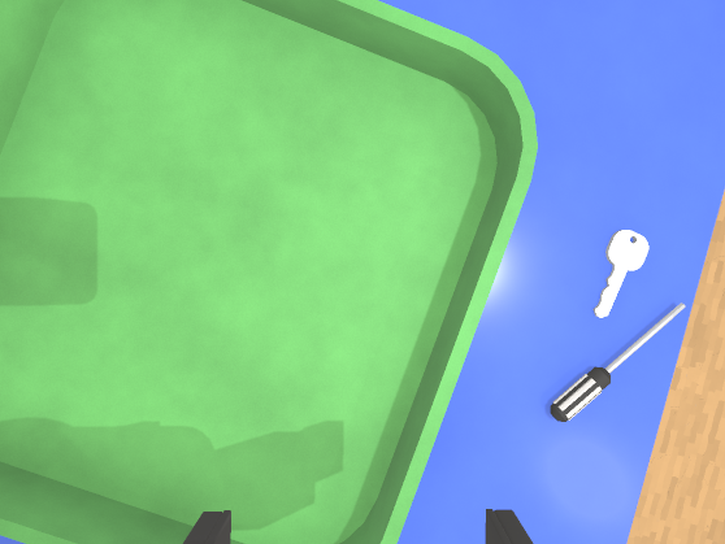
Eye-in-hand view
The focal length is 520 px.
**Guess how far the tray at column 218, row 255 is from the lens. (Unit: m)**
roughly 0.292m

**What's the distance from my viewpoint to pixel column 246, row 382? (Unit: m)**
roughly 0.293m

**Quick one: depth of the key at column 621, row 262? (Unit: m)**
roughly 0.298m

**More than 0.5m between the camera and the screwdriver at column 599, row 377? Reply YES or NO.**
NO

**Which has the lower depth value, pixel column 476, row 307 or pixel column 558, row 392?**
pixel column 476, row 307

